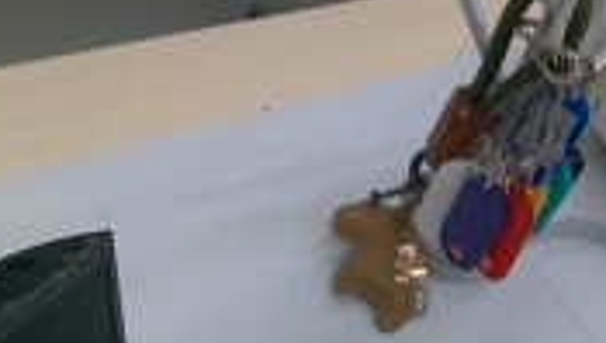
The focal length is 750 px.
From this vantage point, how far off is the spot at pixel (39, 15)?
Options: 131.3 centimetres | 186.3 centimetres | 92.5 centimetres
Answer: 131.3 centimetres
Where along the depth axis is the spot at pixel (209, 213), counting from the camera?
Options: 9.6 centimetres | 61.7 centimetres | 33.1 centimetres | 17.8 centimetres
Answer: 33.1 centimetres
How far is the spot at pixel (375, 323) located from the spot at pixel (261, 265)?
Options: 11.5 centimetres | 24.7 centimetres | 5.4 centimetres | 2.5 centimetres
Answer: 5.4 centimetres
